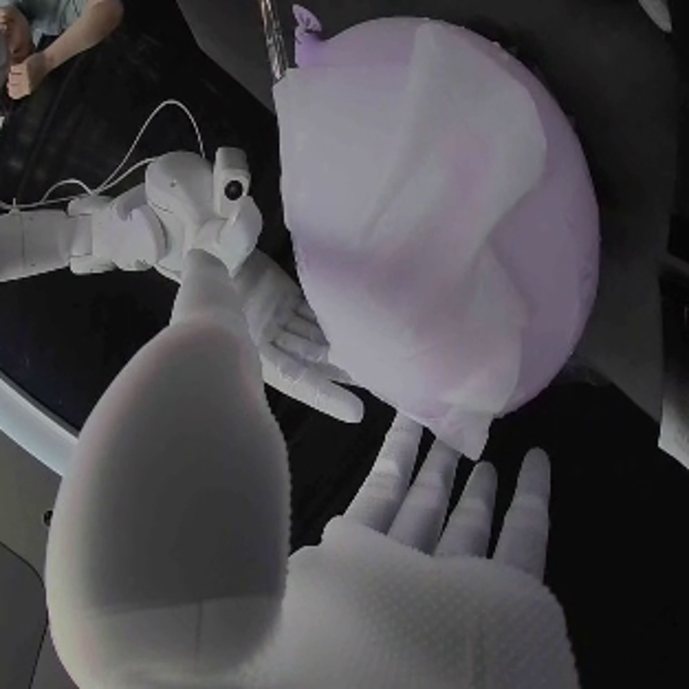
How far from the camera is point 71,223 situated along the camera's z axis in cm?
34.7

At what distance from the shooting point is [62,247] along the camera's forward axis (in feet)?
1.133

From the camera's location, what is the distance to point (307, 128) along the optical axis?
4.26 inches

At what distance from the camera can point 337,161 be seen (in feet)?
0.345

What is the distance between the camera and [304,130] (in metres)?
0.109

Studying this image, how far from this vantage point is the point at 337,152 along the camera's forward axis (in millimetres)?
104

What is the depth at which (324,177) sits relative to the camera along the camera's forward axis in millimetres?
110

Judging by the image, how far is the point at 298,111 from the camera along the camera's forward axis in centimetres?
10.8

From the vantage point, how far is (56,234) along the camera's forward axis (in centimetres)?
33.3
